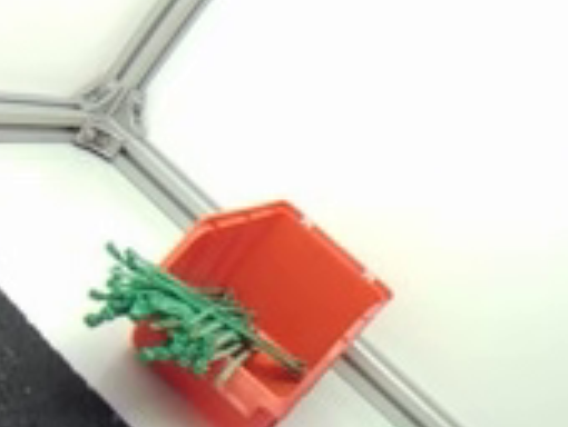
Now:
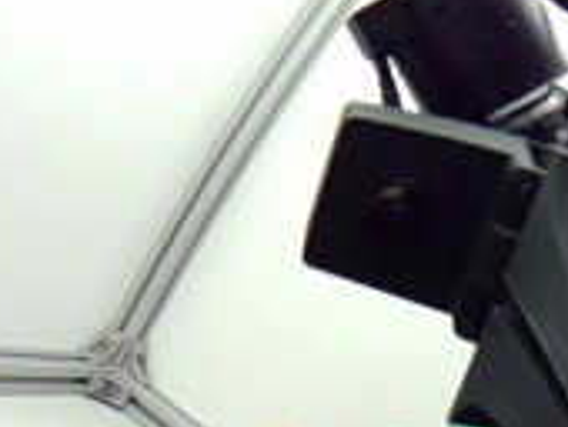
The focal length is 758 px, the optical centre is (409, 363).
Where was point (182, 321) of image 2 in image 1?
[183, 74]
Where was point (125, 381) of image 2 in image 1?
[117, 132]
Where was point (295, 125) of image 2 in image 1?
out of view
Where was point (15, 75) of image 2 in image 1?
out of view
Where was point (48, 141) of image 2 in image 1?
out of view
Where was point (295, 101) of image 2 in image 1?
out of view
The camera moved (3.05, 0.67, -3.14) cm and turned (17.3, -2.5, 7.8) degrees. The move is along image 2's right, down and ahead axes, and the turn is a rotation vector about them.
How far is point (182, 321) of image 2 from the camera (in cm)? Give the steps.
Same point in image 1: (183, 74)
Lens distortion: too large to triangulate
Depth by eye ≈ 92.3 cm
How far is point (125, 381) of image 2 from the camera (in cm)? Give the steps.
Same point in image 1: (117, 132)
Lens distortion: too large to triangulate
Depth by eye ≈ 88.9 cm
